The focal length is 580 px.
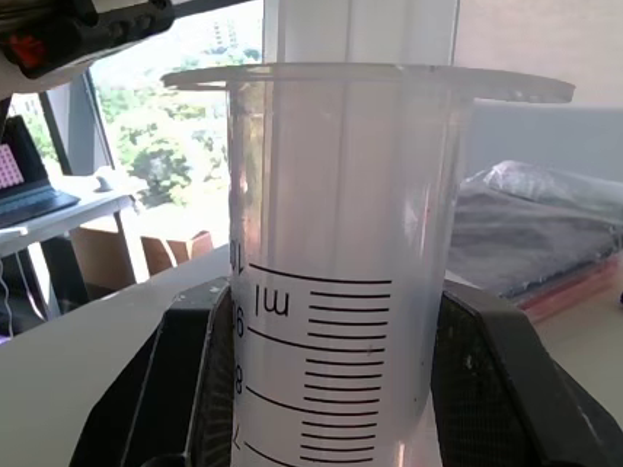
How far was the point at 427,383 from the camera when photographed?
0.090 m

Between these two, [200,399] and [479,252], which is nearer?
[200,399]

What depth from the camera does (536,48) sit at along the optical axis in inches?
33.14

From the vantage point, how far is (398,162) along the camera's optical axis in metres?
0.077

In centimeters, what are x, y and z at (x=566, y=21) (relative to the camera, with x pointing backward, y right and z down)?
(-79.6, 33.4, -27.8)

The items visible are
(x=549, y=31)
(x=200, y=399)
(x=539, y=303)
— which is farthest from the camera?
(x=549, y=31)

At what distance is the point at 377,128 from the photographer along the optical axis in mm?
75

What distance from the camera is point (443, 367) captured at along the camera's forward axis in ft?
0.289

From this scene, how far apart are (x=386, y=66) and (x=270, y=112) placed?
0.017m

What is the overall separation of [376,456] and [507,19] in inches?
34.75

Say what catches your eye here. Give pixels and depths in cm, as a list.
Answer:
- syringe (332, 364): 8.1 cm

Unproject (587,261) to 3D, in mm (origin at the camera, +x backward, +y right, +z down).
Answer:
(-494, 230, 24)

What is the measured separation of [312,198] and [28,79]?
11.0cm

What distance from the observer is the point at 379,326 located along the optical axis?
0.081 meters

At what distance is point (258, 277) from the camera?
0.084 metres

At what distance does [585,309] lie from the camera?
0.504 m

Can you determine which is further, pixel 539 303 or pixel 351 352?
pixel 539 303
